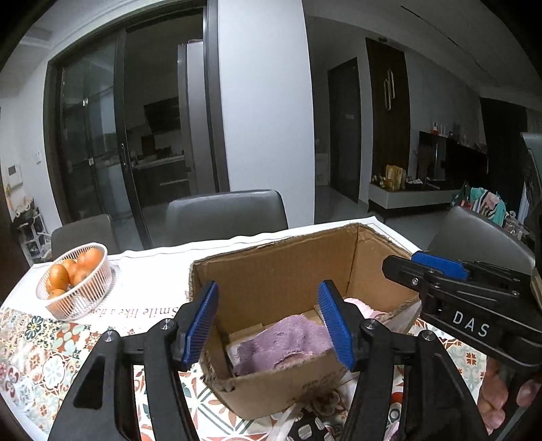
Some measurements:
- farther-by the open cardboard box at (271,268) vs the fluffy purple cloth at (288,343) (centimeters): 4
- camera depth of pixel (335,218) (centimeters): 235
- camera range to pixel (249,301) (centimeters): 26
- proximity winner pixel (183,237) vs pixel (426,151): pixel (183,237)
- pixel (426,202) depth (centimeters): 210
